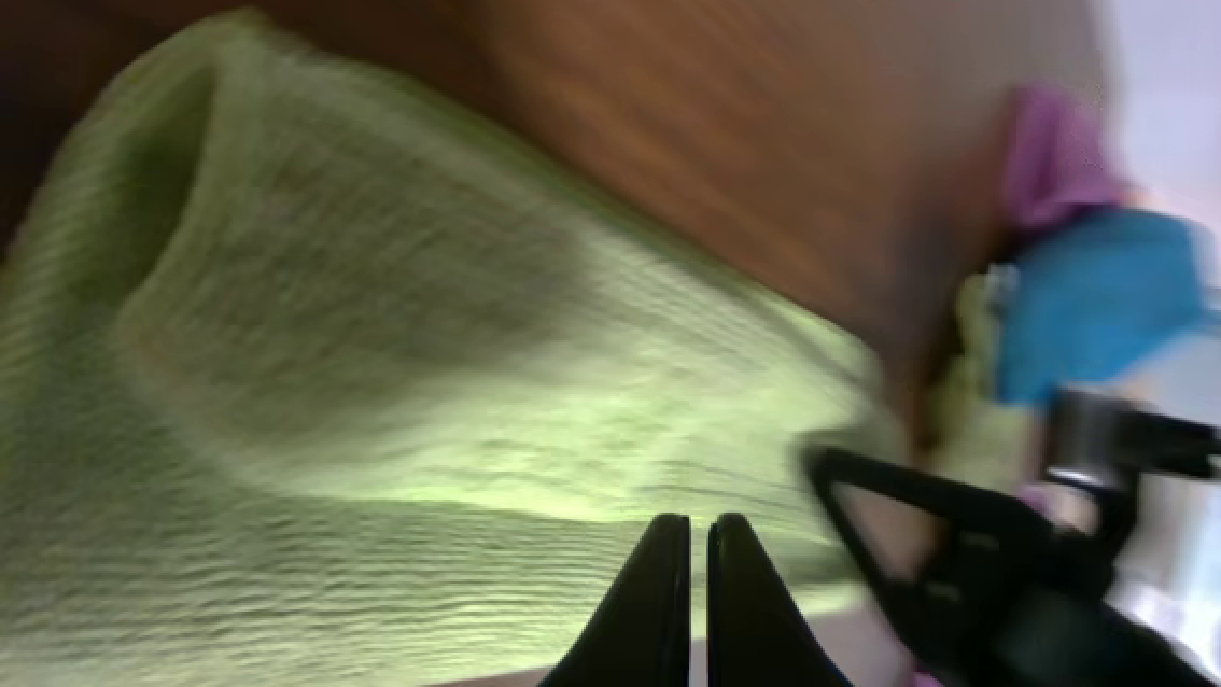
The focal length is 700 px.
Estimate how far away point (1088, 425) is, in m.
0.259
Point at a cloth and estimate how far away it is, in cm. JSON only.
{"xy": [1064, 181], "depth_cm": 48.2}
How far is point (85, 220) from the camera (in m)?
0.098
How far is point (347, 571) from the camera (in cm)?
13.5
